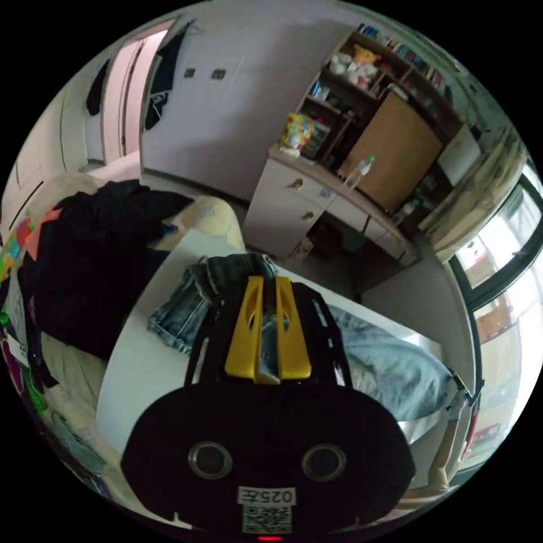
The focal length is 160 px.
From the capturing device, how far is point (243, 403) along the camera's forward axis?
43 mm

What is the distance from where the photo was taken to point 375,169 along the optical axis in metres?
0.723

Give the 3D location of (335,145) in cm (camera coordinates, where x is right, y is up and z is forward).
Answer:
(39.0, 86.1, 77.9)

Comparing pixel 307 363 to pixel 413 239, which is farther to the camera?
pixel 413 239

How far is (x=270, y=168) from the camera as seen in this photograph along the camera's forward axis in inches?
28.08

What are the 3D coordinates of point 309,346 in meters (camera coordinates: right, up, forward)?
(0.016, -0.034, 0.071)

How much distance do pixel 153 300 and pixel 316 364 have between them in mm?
257

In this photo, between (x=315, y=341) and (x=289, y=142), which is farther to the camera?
(x=289, y=142)

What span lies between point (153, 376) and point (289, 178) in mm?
917

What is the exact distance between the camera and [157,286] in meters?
0.218

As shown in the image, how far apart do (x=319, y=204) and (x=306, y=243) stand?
0.512 metres

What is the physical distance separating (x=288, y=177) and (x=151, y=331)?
2.820 feet

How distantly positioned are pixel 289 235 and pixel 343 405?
43.53 inches

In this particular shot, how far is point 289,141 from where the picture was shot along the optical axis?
0.742 metres

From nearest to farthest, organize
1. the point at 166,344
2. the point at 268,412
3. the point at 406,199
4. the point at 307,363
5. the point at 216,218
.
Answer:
the point at 268,412 → the point at 307,363 → the point at 166,344 → the point at 216,218 → the point at 406,199

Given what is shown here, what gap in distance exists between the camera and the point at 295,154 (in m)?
0.738

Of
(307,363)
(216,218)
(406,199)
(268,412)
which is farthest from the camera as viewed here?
(406,199)

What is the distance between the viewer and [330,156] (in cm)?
85.7

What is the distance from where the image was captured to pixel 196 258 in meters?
0.269

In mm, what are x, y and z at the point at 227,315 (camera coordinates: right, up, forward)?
(-27, -22, 85)

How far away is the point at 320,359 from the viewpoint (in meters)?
0.065

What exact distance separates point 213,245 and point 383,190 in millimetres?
1101
